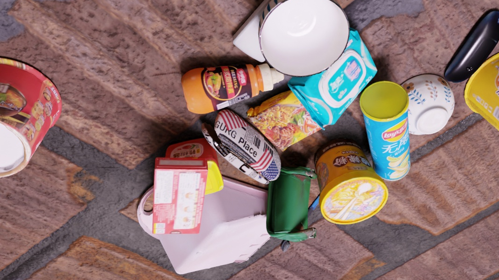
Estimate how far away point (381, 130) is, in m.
0.675
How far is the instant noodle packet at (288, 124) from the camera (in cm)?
69.9
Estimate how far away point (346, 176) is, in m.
0.707
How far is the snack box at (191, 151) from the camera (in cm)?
70.3
